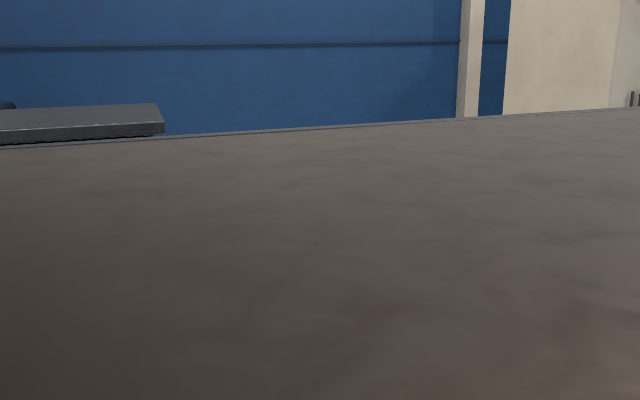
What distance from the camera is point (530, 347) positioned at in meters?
0.225

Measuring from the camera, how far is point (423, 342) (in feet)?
0.755

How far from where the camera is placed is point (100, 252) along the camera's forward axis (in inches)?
13.26

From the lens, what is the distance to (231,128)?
4.979m

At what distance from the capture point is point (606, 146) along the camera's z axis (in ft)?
2.139

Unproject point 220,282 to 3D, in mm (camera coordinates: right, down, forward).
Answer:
(-54, 45, 291)

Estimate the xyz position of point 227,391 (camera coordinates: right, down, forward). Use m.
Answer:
(-0.034, 0.071, 0.199)

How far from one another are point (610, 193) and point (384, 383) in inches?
13.34

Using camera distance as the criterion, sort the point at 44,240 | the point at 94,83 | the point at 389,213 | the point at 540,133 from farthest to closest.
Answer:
1. the point at 94,83
2. the point at 540,133
3. the point at 389,213
4. the point at 44,240

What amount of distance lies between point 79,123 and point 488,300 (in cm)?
231.5

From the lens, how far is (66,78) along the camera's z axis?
4439 mm

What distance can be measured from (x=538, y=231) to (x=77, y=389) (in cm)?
29.1

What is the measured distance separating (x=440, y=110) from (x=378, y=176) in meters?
5.324

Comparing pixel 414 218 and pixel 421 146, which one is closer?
pixel 414 218

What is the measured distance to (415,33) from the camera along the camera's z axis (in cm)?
531.7

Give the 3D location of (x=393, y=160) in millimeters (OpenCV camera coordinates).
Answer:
(81, -43, 591)

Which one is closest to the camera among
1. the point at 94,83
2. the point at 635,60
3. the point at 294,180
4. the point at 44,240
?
the point at 44,240

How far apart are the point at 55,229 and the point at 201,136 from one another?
395mm

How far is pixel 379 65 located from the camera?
5.283 metres

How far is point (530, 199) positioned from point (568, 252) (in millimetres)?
117

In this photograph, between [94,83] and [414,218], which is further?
[94,83]

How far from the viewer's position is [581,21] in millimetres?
3022

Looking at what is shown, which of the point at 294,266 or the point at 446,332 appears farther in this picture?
the point at 294,266
